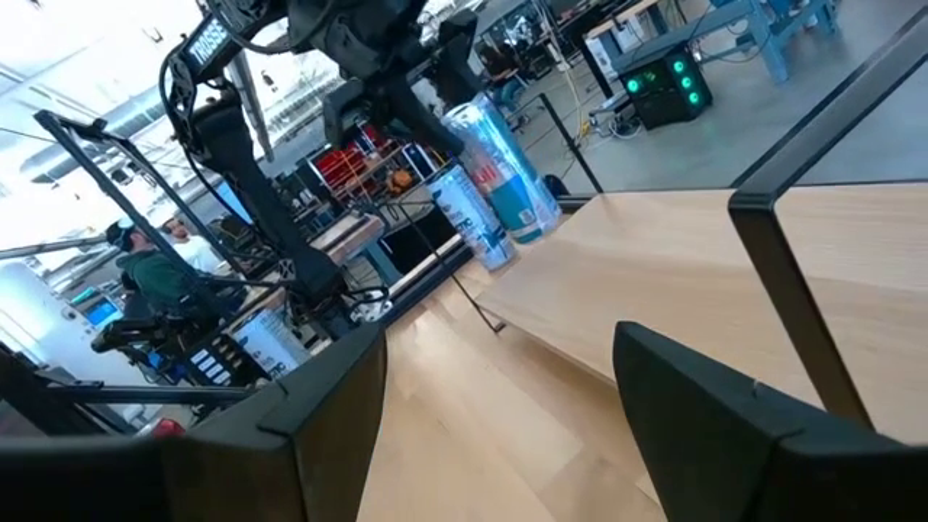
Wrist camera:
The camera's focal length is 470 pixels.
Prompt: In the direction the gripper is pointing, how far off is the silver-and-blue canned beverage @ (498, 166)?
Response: ~12.6 in

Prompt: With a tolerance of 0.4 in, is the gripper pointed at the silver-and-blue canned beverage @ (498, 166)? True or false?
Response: False

